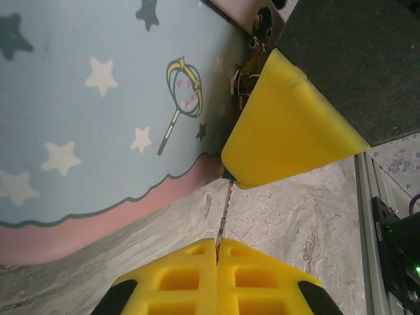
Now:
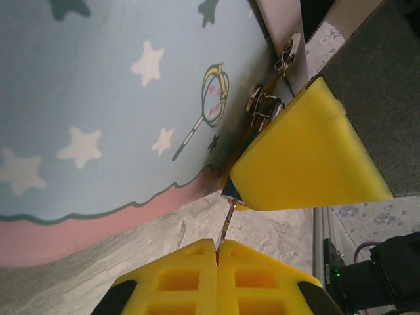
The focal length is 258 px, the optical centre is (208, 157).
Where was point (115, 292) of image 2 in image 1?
on the gripper
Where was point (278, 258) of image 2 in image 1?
[316, 221]
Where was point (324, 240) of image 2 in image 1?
[372, 199]
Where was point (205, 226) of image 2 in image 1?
[231, 198]
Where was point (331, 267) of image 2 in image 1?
[381, 224]
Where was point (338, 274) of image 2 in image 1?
[390, 230]
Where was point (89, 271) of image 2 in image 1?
[125, 243]
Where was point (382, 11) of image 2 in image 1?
moved
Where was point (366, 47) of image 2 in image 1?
moved
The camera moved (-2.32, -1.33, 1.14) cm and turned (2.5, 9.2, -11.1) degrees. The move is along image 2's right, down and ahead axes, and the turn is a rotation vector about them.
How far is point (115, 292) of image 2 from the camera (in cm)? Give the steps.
Same point in image 1: it moves with the camera, so can't triangulate
Estimated depth ≈ 6.0 cm
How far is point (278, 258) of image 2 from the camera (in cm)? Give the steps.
Same point in image 1: (316, 221)
Lens distortion: small
Corrected for the turn = (316, 221) rotated by (-2.5, -9.2, 11.1) degrees = (257, 245)
Parallax in x = 257 − 278 = -21 px
Pixels from centre = 257 − 208 = 49 px
Depth = (focal length × move right − pixels from centre × move ahead) ÷ parallax = (258 × (-2.32) − 49 × 1.14) ÷ (-21) = (-598.56 − 55.86) ÷ (-21) = -654.42 ÷ (-21) = 31.2 cm
